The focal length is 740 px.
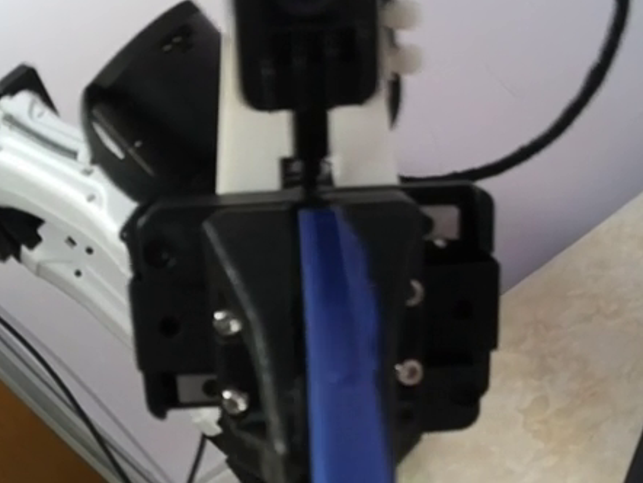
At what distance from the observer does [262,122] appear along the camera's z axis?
20.1 centimetres

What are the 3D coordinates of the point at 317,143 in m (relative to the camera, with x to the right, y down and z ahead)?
(-0.001, -0.026, 0.196)

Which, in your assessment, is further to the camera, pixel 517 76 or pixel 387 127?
pixel 517 76

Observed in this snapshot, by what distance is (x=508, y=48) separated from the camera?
2.289 ft

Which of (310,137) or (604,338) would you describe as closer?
(310,137)

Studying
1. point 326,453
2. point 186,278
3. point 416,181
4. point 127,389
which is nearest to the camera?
point 326,453

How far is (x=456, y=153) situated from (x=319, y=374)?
667mm

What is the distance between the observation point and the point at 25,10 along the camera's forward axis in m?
0.654

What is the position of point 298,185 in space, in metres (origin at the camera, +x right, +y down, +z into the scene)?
(-0.006, -0.016, 0.207)

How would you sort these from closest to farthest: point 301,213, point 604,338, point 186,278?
point 301,213, point 186,278, point 604,338

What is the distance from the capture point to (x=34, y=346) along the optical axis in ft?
2.499

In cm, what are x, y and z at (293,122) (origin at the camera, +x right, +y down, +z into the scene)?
(-0.7, -3.1, 19.3)

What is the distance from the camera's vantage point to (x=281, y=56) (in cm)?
16.9

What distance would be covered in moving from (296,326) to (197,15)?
151 mm

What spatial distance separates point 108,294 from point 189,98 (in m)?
0.285

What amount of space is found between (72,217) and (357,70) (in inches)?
10.25

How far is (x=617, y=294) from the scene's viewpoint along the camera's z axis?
1.966 ft

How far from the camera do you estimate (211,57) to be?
255 mm

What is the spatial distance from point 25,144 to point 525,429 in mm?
406

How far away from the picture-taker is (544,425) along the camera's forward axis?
53.3cm

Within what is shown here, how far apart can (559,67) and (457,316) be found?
569 mm

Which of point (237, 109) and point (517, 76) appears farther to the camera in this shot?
point (517, 76)

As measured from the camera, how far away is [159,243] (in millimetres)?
187
